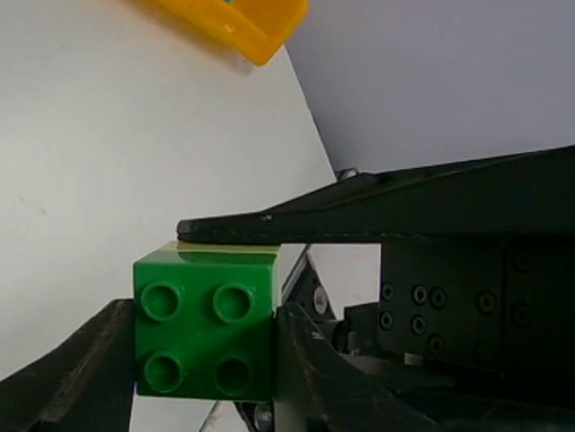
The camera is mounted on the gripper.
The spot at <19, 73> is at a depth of 37 cm.
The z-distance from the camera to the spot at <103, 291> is 41 cm.
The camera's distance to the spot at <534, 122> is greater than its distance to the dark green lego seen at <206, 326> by 58 cm.
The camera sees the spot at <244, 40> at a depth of 55 cm.
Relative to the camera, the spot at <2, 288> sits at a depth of 34 cm.
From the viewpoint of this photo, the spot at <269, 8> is 58 cm away.
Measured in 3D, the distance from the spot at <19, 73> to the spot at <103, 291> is 15 cm.
